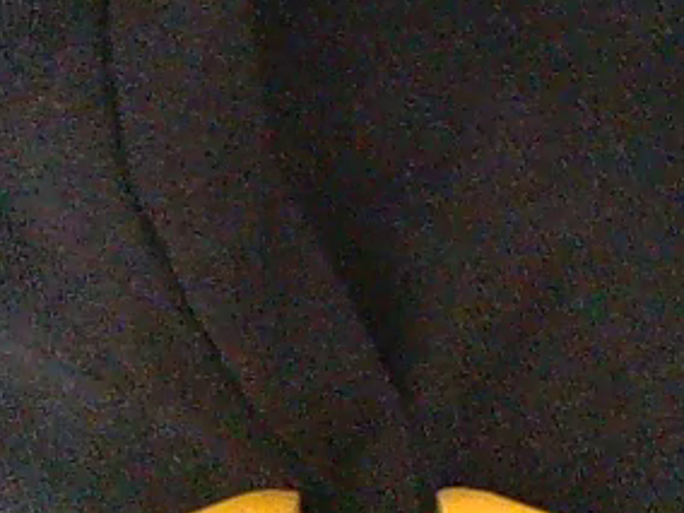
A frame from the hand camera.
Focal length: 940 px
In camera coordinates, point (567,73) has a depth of 0.089 m.
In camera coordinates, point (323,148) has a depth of 0.093 m.
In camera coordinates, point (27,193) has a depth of 0.091 m.
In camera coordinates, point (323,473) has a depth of 0.097 m.
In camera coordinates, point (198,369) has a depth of 0.095 m.
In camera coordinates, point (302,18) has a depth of 0.089 m.
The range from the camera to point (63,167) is 0.091 m.
